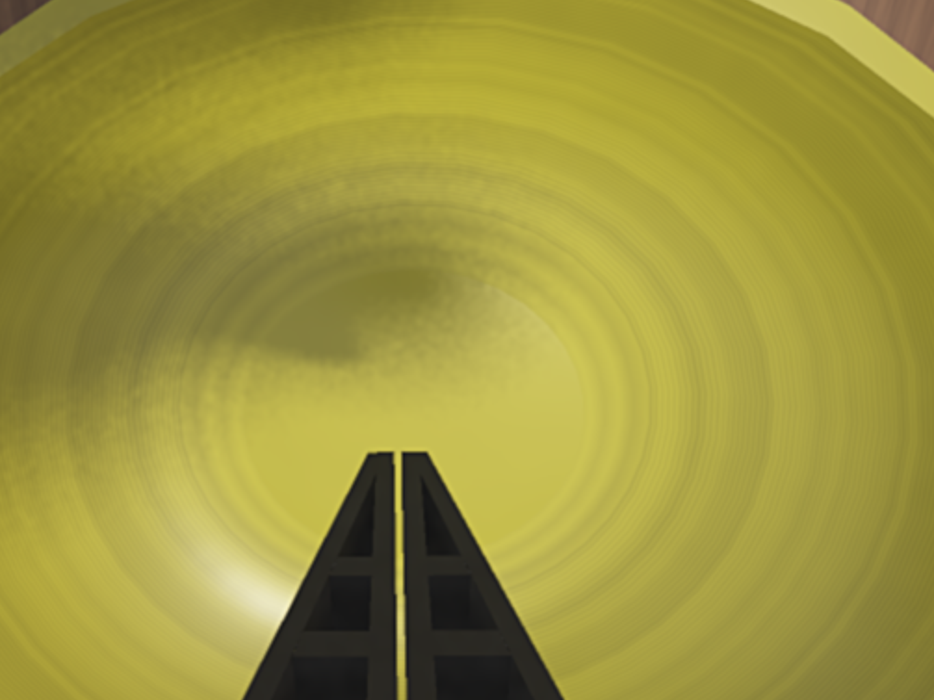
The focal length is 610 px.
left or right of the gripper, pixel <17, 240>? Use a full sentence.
Relative to the end effector, pixel <17, 240> falls on the left.
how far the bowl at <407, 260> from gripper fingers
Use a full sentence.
The Euclidean distance from the gripper fingertips to the bowl at <407, 260> is 4.2 cm.
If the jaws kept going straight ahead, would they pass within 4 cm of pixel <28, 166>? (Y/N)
N.
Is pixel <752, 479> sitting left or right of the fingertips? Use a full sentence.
To reach pixel <752, 479>, the hand has to go right.
